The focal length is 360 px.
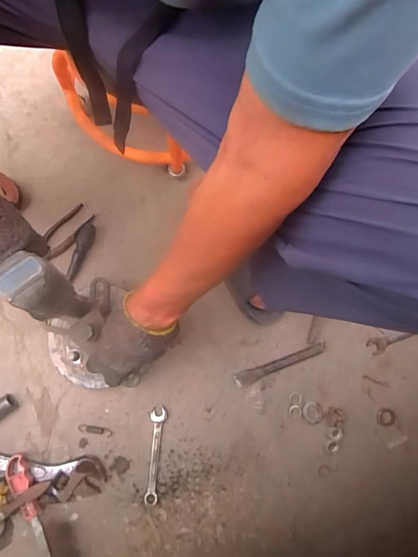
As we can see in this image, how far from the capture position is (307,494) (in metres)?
0.576

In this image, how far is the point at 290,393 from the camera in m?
0.611

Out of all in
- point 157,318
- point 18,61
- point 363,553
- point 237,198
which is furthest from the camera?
point 18,61

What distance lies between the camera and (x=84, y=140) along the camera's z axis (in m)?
0.688

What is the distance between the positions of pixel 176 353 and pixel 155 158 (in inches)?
13.37

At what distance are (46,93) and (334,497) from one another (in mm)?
905

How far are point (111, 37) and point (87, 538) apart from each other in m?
0.686

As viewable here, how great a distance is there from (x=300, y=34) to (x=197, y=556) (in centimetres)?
67.0

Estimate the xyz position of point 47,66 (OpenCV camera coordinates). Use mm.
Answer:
(-333, -439, 738)

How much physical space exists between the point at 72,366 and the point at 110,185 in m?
0.335

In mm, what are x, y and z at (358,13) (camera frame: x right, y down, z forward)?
(67, -118, 160)

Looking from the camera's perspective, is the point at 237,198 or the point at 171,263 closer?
the point at 237,198

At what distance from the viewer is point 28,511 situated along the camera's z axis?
0.539 m

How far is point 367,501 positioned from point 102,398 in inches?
18.45

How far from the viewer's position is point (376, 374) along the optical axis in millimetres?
620

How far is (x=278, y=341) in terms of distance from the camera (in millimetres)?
623

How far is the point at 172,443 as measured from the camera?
0.589 metres

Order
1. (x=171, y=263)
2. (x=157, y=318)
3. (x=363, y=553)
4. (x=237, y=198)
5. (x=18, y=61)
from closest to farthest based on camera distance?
(x=237, y=198) → (x=171, y=263) → (x=157, y=318) → (x=363, y=553) → (x=18, y=61)

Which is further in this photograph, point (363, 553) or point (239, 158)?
point (363, 553)

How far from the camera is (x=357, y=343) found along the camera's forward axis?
0.633 metres

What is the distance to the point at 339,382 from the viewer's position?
0.618m

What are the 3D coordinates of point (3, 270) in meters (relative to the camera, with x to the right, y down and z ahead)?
(-0.209, -0.008, 0.363)

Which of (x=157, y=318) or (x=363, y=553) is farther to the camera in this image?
(x=363, y=553)
